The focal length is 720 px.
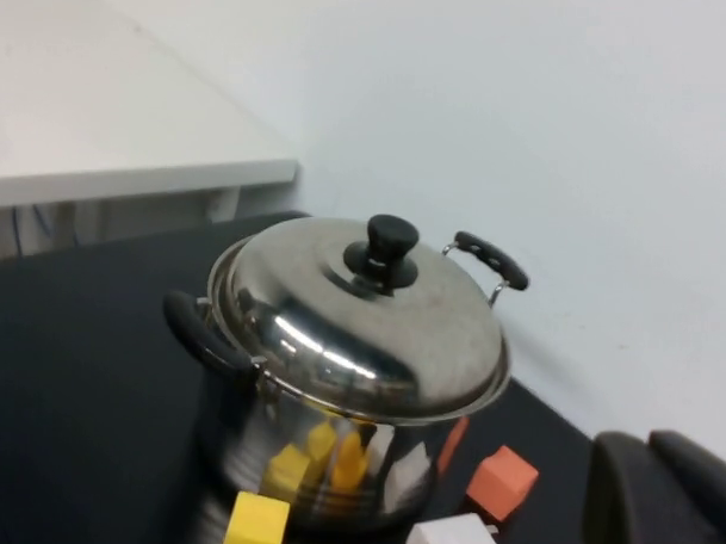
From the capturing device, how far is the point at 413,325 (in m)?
0.480

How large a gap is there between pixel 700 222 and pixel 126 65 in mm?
847

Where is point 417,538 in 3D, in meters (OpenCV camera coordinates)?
(0.039, 0.188, 0.507)

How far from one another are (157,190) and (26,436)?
0.456 meters

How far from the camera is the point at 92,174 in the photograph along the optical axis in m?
0.832

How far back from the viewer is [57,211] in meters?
0.903

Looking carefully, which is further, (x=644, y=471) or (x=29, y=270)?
(x=29, y=270)

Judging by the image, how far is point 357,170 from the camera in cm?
92.3

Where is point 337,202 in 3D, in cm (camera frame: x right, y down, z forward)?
(-3.3, -9.2, 95.8)

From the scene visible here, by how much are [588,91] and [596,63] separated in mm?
25

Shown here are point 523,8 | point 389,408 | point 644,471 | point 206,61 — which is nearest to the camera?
point 644,471

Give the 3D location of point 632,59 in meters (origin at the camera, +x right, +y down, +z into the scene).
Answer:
(0.237, -0.187, 0.649)

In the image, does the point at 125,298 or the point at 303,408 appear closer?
the point at 303,408

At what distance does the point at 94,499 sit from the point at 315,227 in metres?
0.246

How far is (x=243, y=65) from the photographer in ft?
3.501

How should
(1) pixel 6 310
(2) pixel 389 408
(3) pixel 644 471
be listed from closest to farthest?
1. (3) pixel 644 471
2. (2) pixel 389 408
3. (1) pixel 6 310

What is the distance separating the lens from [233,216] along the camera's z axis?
1.061 meters

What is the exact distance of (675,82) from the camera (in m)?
0.625

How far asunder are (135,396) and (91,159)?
389 mm

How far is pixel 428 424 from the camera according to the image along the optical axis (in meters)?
0.454

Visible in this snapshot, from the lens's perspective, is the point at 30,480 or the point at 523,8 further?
the point at 523,8

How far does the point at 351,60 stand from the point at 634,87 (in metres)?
0.373

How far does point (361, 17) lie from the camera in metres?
0.880
